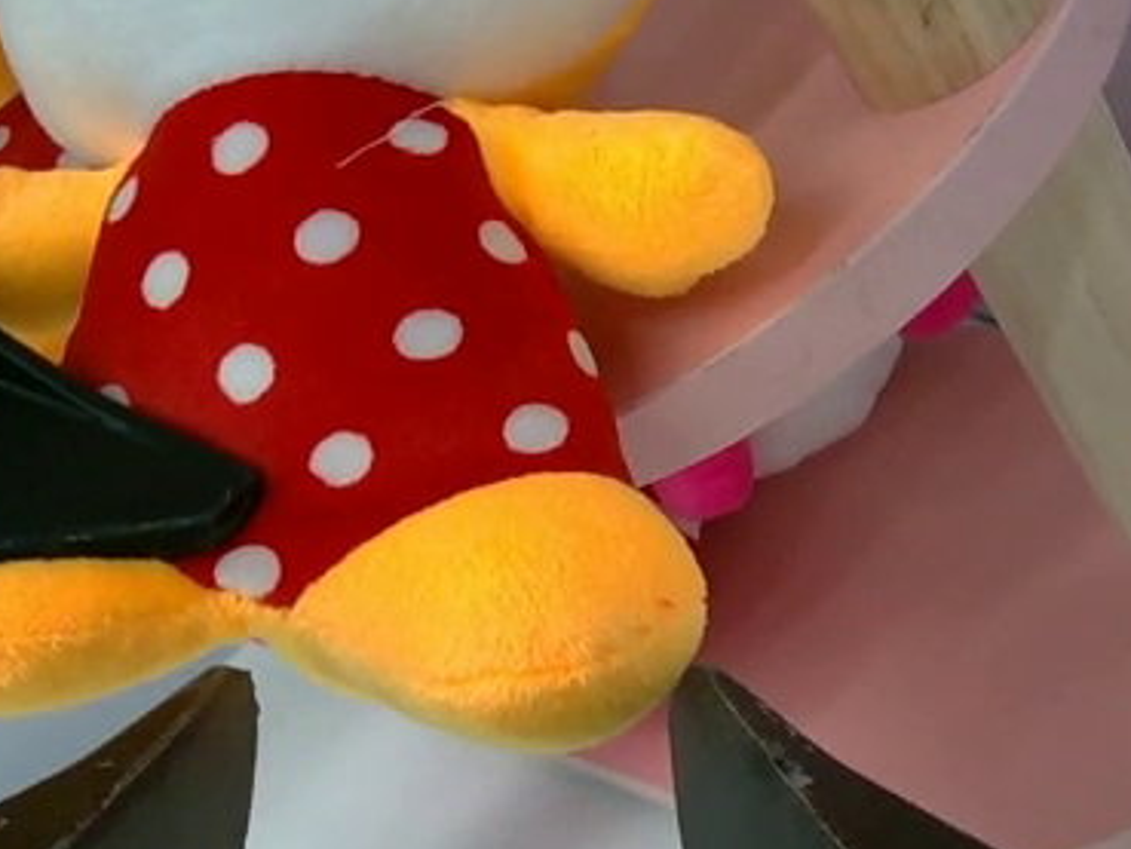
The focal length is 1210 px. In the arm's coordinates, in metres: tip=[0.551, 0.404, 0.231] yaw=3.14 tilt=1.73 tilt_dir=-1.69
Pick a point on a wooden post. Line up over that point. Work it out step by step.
Wooden post: pixel (1046, 240)
Spot straight below the gripper: (463, 687)
Error right in the image: about 0.090 m
Error up in the image: about 0.075 m
Image right, in the arm's axes = (cos(yaw), sin(yaw)) = (cos(3.14), sin(3.14)) = (-1.000, 0.002)
Image up, in the arm's axes = (-sin(yaw), cos(yaw)) = (-0.002, -1.000)
Move = error right * image right + error up * image up = 0.090 * (-1.000, 0.002) + 0.075 * (-0.002, -1.000) = (-0.090, -0.075) m
Target = tip + move = (0.551, 0.404) + (-0.090, -0.075) = (0.461, 0.329) m
Distance to move = sqrt((-0.090)^2 + (-0.075)^2) = 0.117 m
Lined up before moving (within 0.02 m)? 0.117 >= 0.02, so no
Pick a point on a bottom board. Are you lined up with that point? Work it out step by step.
Bottom board: pixel (1108, 700)
Spot straight below the gripper: (463, 687)
Error right in the image: about 0.063 m
Error up in the image: about 0.088 m
Image right, in the arm's axes = (cos(yaw), sin(yaw)) = (cos(3.14), sin(3.14)) = (-1.000, 0.002)
Image up, in the arm's axes = (-sin(yaw), cos(yaw)) = (-0.002, -1.000)
Move = error right * image right + error up * image up = 0.063 * (-1.000, 0.002) + 0.088 * (-0.002, -1.000) = (-0.063, -0.088) m
Target = tip + move = (0.551, 0.404) + (-0.063, -0.088) = (0.488, 0.316) m
Distance to move = sqrt((-0.063)^2 + (-0.088)^2) = 0.108 m
Lined up (within 0.02 m)? 0.108 >= 0.02, so no
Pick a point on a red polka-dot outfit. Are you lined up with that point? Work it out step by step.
Red polka-dot outfit: pixel (326, 301)
Spot straight below the gripper: (463, 687)
Error right in the image: about 0.005 m (measured in the arm's xy plane; from this camera angle, the point appears left of the landing spot)
Error up in the image: about 0.036 m
Image right, in the arm's axes = (cos(yaw), sin(yaw)) = (cos(3.14), sin(3.14)) = (-1.000, 0.002)
Image up, in the arm's axes = (-sin(yaw), cos(yaw)) = (-0.002, -1.000)
Move = error right * image right + error up * image up = 0.005 * (-1.000, 0.002) + 0.036 * (-0.002, -1.000) = (-0.005, -0.036) m
Target = tip + move = (0.551, 0.404) + (-0.005, -0.036) = (0.546, 0.368) m
Distance to move = sqrt((-0.005)^2 + (-0.036)^2) = 0.036 m
Lined up (within 0.02 m)? 0.036 >= 0.02, so no
